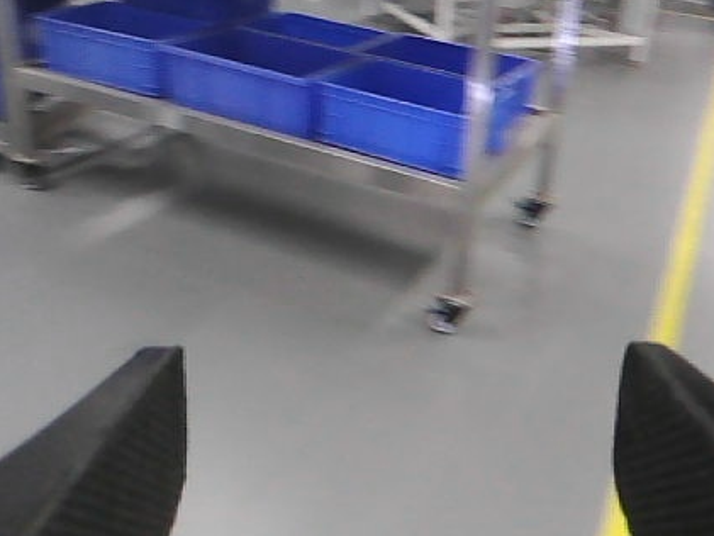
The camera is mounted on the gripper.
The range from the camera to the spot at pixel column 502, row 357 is 2011mm.
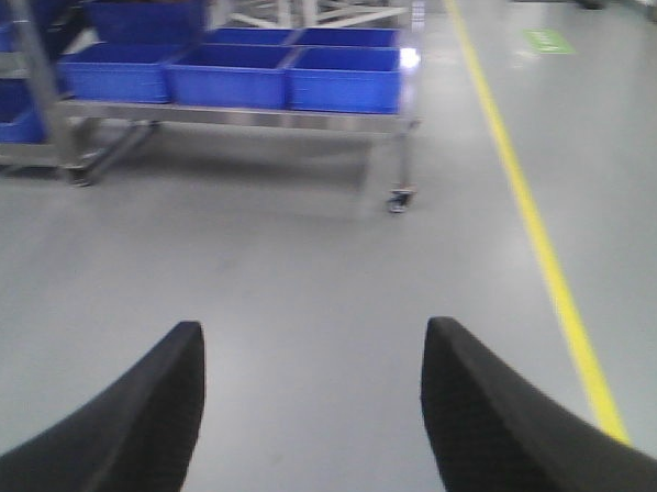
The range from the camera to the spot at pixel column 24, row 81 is 2440mm.
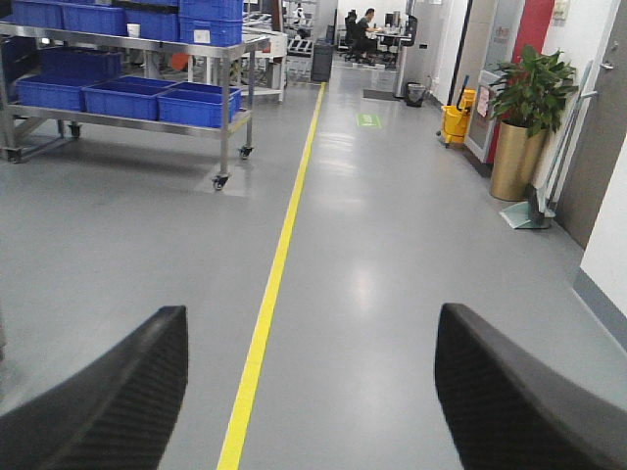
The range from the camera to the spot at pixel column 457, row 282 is 2326mm.
